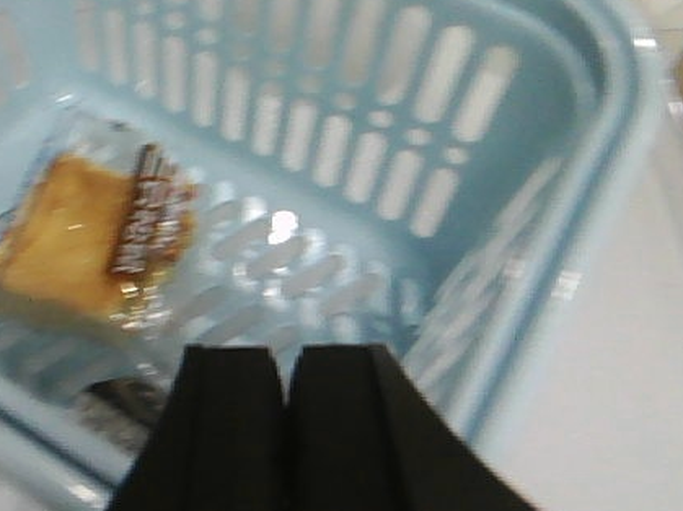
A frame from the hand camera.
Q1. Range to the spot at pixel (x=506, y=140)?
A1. 32.5 cm

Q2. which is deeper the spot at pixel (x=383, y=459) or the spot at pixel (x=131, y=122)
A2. The spot at pixel (x=131, y=122)

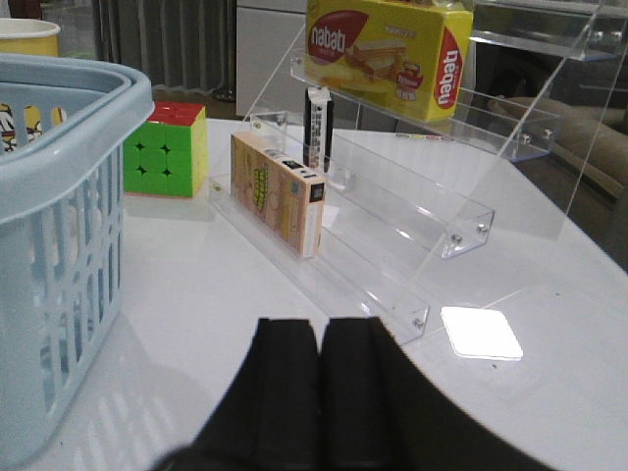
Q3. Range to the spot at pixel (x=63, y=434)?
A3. 29.1 cm

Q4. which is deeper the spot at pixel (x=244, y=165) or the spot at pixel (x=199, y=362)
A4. The spot at pixel (x=244, y=165)

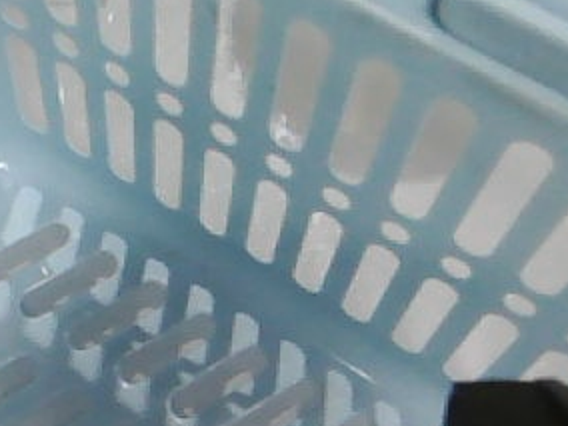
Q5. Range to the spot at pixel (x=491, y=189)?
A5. 24.8 cm

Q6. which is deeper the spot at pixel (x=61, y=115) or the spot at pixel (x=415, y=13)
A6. The spot at pixel (x=61, y=115)

